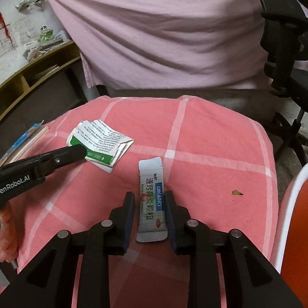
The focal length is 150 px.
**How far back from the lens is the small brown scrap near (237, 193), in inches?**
4.2 inches

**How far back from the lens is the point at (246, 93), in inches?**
29.6 inches

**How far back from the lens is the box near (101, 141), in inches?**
6.6 inches

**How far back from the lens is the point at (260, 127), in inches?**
6.5 inches

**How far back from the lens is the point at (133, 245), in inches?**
3.6 inches

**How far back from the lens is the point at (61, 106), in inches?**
41.5 inches

